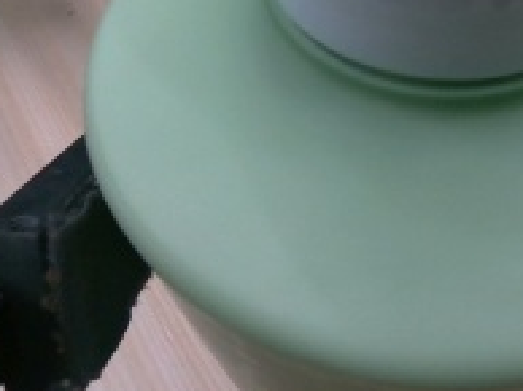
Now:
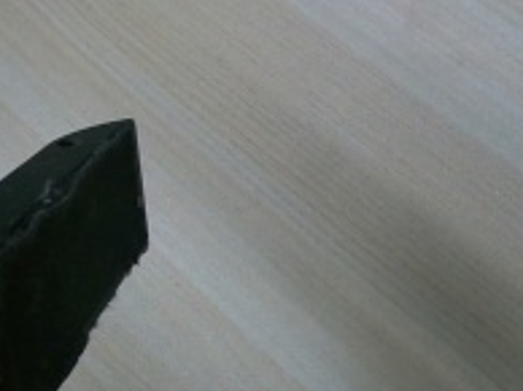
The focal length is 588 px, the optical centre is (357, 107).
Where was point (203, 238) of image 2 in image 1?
out of view
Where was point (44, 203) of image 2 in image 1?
on the gripper
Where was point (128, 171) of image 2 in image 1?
on the gripper
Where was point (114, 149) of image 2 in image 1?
on the gripper
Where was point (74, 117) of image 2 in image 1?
out of view
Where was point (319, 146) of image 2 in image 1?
out of view
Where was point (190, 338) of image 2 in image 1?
out of view
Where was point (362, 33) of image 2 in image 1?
out of view
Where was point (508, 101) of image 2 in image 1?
out of view
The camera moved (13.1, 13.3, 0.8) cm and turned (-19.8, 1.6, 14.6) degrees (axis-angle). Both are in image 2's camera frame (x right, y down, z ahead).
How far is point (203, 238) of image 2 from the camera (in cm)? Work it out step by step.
In image 1: out of view, so can't triangulate
Estimated depth: about 16.5 cm
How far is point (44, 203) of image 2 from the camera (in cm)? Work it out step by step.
In image 1: it moves with the camera, so can't triangulate
Estimated depth: about 6.8 cm
